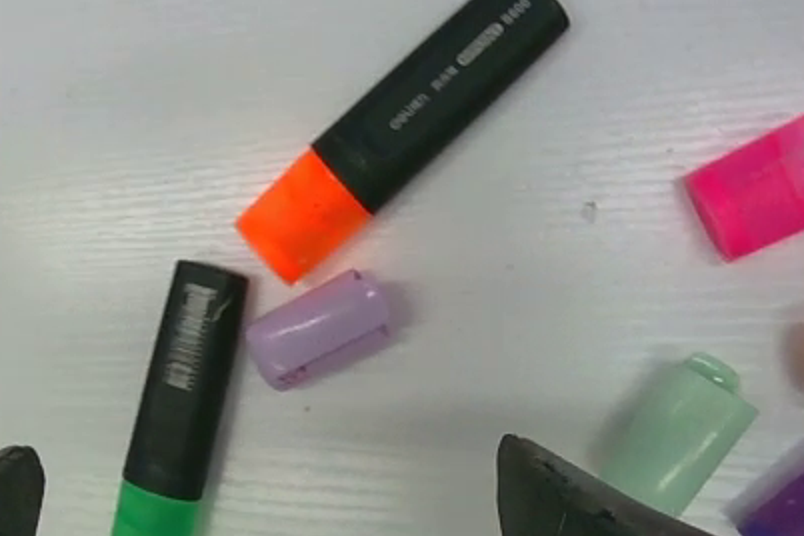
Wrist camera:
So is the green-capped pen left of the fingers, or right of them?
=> left
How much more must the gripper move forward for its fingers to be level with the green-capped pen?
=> 2.4 in
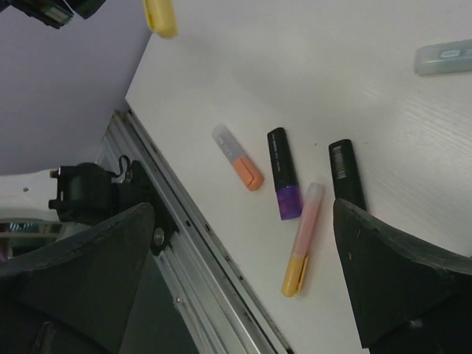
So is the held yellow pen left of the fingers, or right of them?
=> left
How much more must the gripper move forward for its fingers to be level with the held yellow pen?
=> 4.8 in
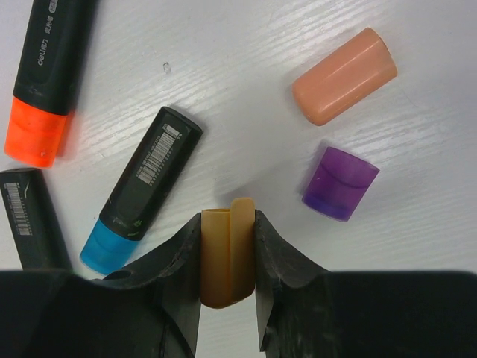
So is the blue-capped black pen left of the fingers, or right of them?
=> left
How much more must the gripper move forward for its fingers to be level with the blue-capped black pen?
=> 0.6 in
